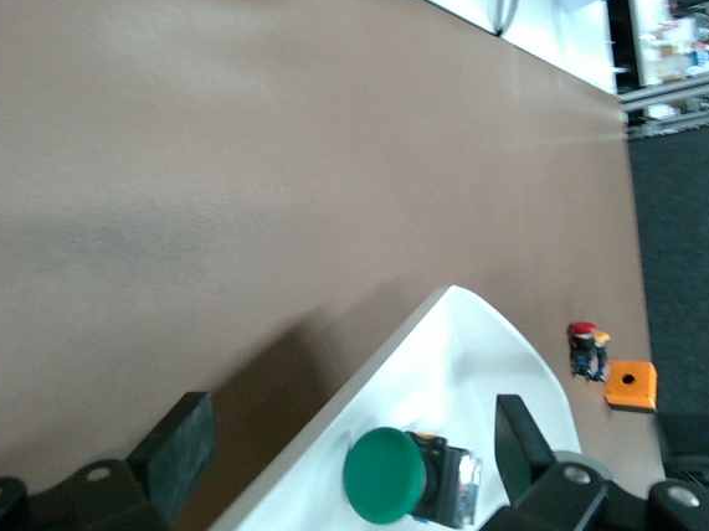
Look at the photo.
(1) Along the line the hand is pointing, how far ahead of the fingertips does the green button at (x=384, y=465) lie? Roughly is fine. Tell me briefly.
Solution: 2 in more.
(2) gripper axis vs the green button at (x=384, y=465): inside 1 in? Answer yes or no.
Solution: No
